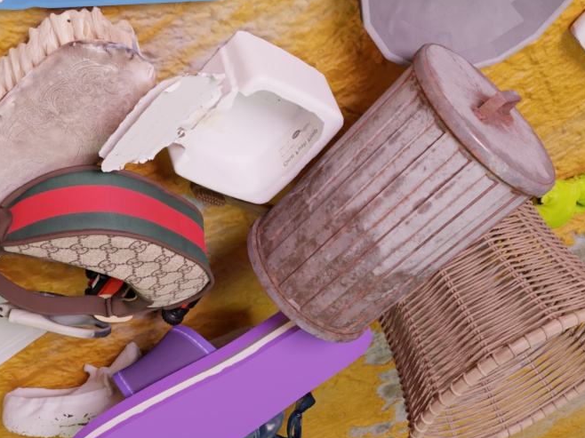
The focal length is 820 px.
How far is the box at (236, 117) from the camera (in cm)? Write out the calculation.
Opposite edges: (106, 171), (247, 31)
Real span ≈ 13.8 cm
Span in pixels = √((247 − 106)² + (171 − 31)²) = 199 px
Depth = focal length × real span ÷ span in pixels = 820 × 13.8 ÷ 199 = 56.9 cm
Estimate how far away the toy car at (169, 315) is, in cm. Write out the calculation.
Opposite edges: (85, 271), (198, 300)
Real span ≈ 9.9 cm
Span in pixels = √((198 − 85)² + (300 − 271)²) = 117 px
Depth = focal length × real span ÷ span in pixels = 820 × 9.9 ÷ 117 = 69.4 cm
